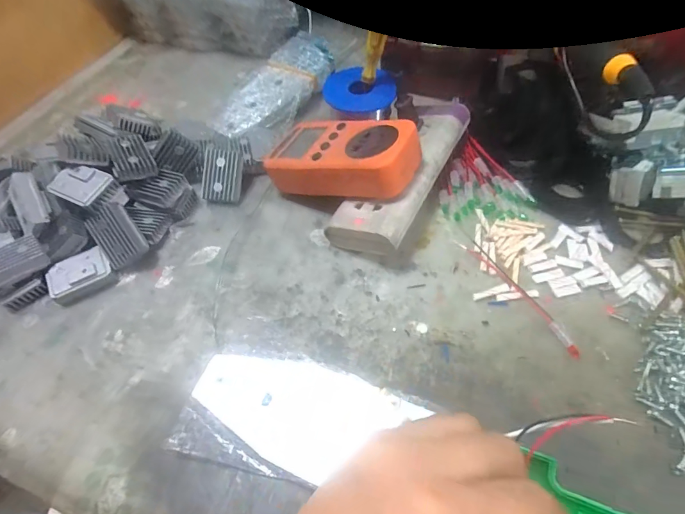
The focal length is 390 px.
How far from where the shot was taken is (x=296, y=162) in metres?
0.314

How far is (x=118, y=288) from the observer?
311 mm

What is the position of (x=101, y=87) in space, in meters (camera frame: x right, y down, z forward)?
(-0.297, -0.209, 0.478)

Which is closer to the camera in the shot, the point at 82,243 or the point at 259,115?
the point at 82,243

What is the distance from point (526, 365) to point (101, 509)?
274 mm

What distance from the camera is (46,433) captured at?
0.250 m

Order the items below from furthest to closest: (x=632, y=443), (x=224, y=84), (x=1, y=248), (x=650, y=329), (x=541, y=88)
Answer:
1. (x=224, y=84)
2. (x=541, y=88)
3. (x=1, y=248)
4. (x=650, y=329)
5. (x=632, y=443)

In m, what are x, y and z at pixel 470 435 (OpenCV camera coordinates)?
(0.051, 0.072, 0.155)

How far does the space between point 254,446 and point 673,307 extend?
297mm

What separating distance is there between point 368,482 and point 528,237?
0.250 metres

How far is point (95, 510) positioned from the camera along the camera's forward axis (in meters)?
0.223

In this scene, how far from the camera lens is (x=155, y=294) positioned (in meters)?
0.307

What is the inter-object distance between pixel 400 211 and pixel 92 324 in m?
0.247

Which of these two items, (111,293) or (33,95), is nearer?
(111,293)

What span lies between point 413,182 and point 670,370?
20.8 centimetres

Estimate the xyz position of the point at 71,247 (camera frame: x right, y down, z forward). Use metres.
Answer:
(-0.217, -0.008, 0.310)

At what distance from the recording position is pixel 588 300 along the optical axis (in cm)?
28.3

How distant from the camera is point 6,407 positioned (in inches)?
10.21

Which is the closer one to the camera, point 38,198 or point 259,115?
point 38,198

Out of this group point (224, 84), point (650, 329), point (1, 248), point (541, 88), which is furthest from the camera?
point (224, 84)

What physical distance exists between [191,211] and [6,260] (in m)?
0.139

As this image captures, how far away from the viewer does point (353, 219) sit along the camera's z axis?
11.76 inches

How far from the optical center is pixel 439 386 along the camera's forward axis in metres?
0.254
